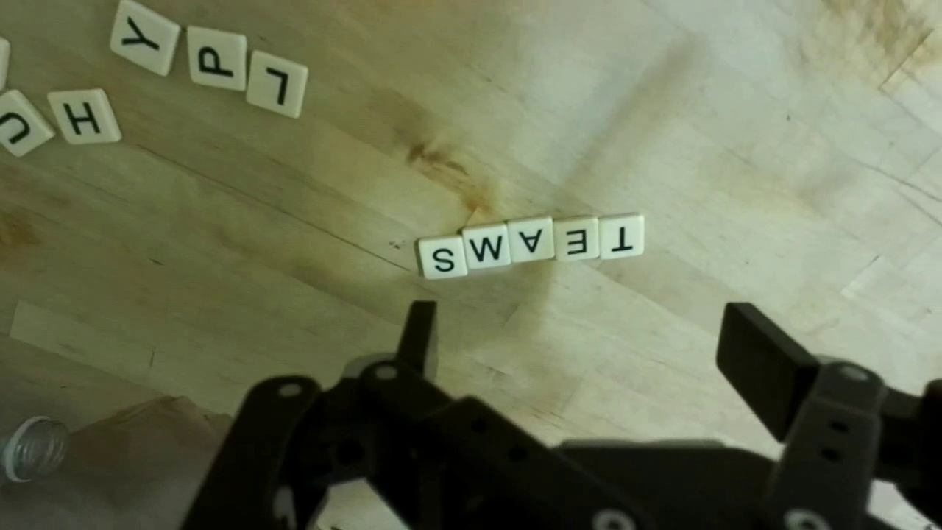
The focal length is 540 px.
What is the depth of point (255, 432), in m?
0.096
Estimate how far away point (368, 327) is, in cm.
24.9
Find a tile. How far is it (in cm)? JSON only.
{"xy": [276, 76], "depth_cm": 18.9}
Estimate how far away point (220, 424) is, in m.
0.277
